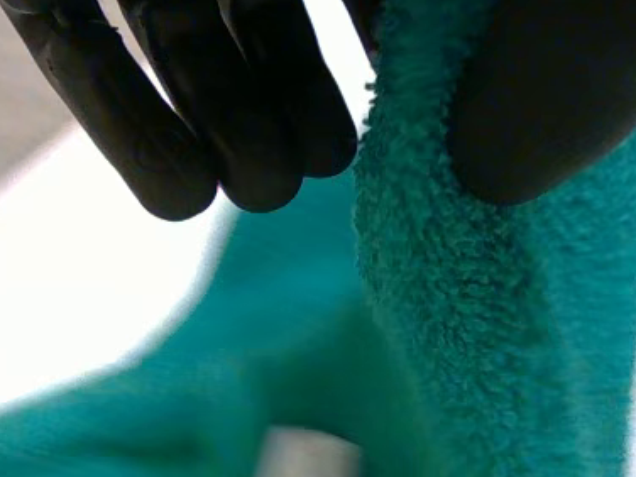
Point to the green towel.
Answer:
(501, 367)

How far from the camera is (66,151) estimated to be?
578 mm

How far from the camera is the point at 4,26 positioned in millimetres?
569

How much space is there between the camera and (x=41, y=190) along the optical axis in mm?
542

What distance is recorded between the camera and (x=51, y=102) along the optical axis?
23.89 inches

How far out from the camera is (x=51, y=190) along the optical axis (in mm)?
535

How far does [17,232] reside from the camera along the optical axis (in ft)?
1.664

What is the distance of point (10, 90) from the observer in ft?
1.903
